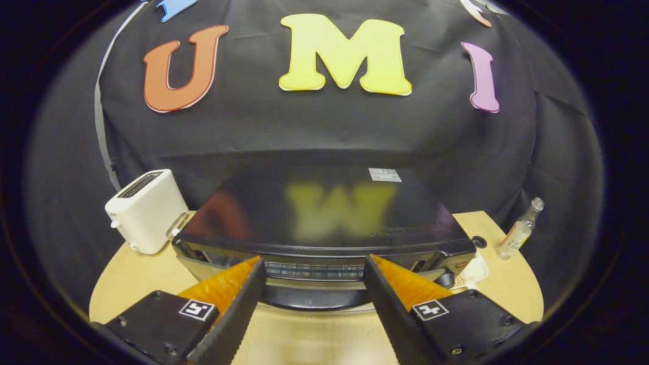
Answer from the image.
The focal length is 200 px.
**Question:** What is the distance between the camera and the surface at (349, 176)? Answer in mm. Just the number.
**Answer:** 305

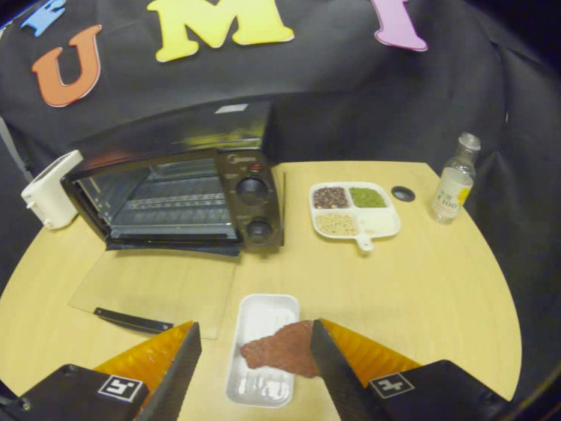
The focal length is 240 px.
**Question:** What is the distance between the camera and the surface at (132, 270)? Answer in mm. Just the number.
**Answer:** 357

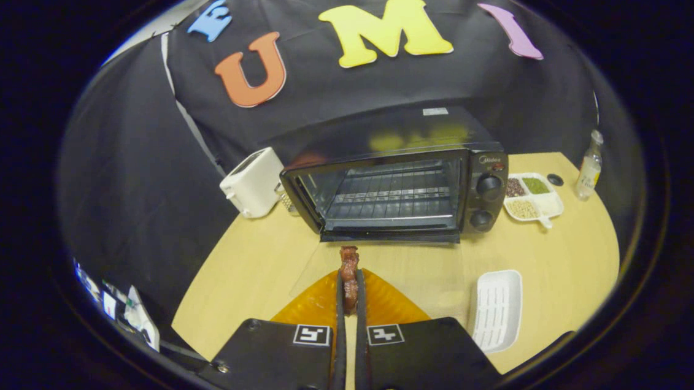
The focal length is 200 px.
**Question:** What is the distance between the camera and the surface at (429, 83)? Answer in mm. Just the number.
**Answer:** 454

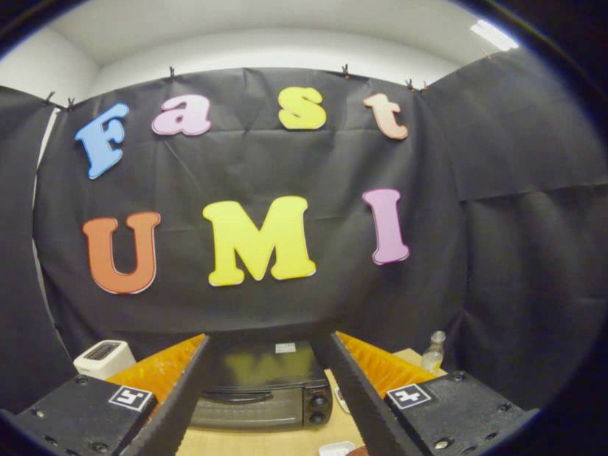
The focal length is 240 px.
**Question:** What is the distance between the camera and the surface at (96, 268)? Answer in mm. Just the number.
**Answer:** 589

